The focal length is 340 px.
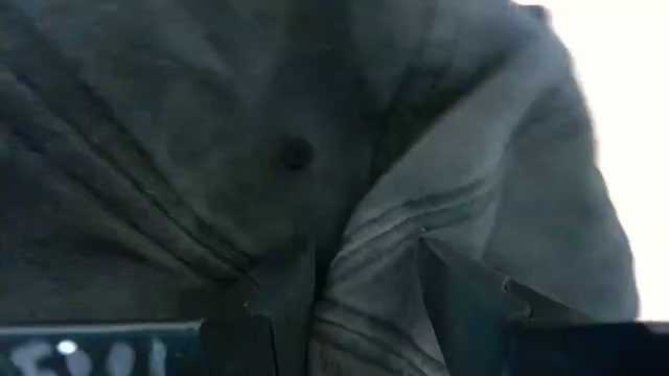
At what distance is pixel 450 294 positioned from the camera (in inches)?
3.29

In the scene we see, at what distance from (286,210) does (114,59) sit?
6.9 cm

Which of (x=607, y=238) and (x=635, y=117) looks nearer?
(x=607, y=238)

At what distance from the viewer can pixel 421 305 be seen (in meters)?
0.103

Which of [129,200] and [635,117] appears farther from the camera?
[635,117]

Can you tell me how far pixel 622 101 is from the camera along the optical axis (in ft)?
0.560

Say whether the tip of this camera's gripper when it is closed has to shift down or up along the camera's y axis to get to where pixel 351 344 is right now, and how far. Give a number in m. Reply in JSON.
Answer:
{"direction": "down", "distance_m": 0.027}

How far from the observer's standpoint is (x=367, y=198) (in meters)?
0.109

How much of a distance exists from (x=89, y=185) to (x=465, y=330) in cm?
10.8

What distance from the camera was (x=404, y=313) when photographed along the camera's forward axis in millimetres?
102

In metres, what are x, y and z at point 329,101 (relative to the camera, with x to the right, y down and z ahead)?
(-0.003, -0.031, 0.121)

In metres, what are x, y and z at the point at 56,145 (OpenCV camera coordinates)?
(-0.080, -0.012, 0.095)

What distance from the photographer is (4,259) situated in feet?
0.296

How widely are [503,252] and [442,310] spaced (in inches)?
1.61

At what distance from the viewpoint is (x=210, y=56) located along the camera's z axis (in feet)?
0.359

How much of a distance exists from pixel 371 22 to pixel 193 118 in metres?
0.069

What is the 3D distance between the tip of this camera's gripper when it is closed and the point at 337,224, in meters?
0.013

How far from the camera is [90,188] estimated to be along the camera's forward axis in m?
0.097

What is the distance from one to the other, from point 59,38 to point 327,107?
82mm

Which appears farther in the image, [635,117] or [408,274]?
[635,117]

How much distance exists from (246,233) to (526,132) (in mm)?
104

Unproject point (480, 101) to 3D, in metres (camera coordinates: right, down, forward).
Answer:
(0.049, -0.030, 0.117)

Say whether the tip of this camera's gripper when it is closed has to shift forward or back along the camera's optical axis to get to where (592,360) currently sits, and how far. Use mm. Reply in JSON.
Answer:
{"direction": "back", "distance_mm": 64}

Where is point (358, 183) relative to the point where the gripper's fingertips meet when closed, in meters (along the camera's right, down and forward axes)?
(-0.003, -0.021, 0.009)

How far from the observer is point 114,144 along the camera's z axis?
99mm
